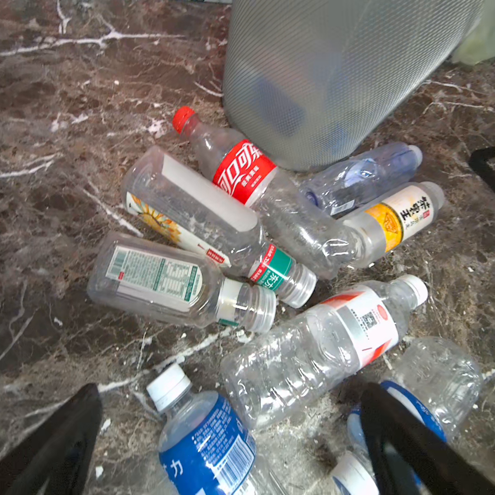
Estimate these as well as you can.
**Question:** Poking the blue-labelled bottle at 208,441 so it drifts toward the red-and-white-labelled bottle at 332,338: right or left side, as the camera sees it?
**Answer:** left

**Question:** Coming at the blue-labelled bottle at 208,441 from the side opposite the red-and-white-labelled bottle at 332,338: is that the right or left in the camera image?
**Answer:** left

